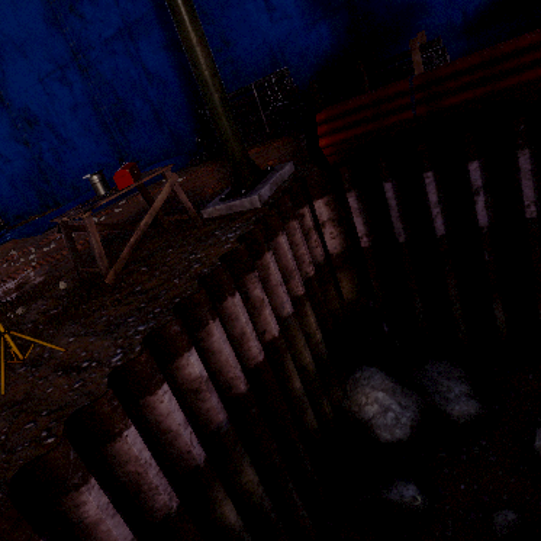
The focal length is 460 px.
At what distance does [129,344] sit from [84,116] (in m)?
13.5

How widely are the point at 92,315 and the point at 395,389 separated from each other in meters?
4.27

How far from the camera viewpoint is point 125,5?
42.3ft

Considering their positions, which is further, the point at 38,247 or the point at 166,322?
the point at 38,247

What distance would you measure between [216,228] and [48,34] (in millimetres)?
11954

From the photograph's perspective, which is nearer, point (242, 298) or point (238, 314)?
point (238, 314)

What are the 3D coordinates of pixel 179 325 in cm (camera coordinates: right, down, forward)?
(-84, 50, 405)

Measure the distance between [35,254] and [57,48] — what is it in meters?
8.05

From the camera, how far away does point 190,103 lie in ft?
44.7

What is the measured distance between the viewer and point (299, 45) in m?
12.0

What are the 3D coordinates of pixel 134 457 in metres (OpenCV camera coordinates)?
(-1.07, 1.46, 3.38)

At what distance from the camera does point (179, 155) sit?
13.6 metres

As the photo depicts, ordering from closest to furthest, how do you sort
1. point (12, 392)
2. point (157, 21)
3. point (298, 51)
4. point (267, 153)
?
point (12, 392), point (267, 153), point (298, 51), point (157, 21)

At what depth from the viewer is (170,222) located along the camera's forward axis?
7.66 metres

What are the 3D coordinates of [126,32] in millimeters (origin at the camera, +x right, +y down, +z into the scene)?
(-4145, -6666, 13247)

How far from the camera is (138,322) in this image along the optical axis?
171 inches

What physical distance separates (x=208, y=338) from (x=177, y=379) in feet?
1.86

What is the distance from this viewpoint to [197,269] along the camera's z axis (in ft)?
16.9

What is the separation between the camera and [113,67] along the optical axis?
45.6ft

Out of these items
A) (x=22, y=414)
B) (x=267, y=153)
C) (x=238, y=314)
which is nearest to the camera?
(x=22, y=414)

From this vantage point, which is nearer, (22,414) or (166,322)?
(22,414)

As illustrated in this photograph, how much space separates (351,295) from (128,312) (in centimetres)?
399

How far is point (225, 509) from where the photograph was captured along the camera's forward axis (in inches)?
168
